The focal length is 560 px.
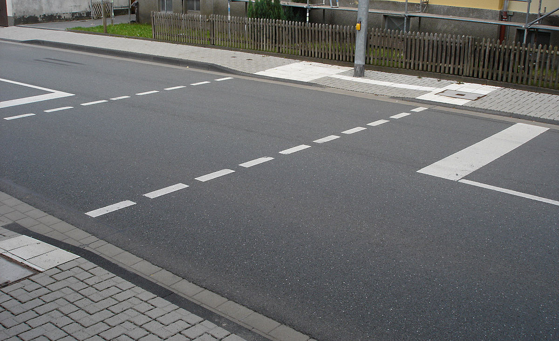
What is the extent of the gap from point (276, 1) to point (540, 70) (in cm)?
996

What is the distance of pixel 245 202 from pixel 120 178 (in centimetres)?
197

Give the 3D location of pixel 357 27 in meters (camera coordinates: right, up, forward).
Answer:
(2.13, 3.88, 15.05)

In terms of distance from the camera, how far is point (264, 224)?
638cm

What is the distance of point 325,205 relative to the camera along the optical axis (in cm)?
689

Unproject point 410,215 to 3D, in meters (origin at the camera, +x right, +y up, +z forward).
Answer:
(1.57, -0.54, 6.64)

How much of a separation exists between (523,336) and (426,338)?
0.79 m

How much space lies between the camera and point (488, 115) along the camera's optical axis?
11734 mm

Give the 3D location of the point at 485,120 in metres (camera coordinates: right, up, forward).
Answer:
(4.18, 1.01, 11.27)

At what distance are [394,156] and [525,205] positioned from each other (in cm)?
229

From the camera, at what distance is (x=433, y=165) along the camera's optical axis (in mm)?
8367

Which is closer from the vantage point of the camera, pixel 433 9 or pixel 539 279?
pixel 539 279

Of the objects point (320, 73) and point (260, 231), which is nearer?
point (260, 231)

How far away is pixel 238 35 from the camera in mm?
19547

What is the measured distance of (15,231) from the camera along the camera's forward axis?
6141mm

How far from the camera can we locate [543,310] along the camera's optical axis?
4.82m

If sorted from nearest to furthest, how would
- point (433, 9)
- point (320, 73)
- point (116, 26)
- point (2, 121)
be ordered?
point (2, 121) < point (320, 73) < point (433, 9) < point (116, 26)

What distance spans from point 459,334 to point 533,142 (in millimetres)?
6338

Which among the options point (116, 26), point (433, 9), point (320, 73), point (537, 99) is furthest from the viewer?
point (116, 26)

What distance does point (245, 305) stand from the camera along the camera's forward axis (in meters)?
4.89

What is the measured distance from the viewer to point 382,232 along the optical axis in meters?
6.22

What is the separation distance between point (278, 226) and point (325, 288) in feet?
4.43

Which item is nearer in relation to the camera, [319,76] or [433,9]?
[319,76]
